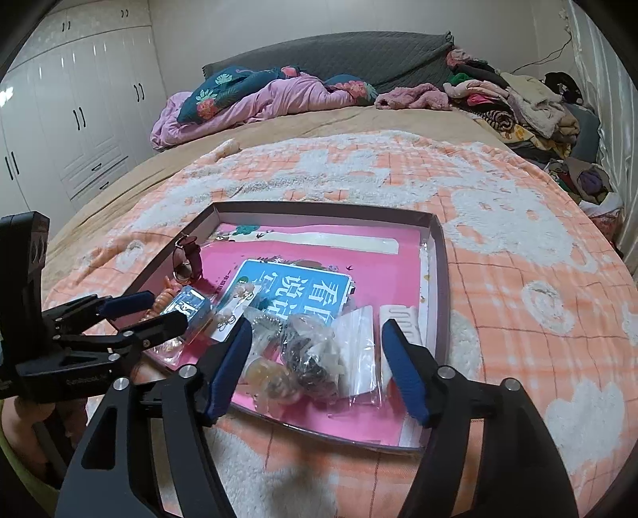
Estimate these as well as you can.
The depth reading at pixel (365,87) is 1130 mm.
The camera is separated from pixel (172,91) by 1876 mm.
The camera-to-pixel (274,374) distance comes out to 131 mm.
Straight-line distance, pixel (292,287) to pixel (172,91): 3004 mm.
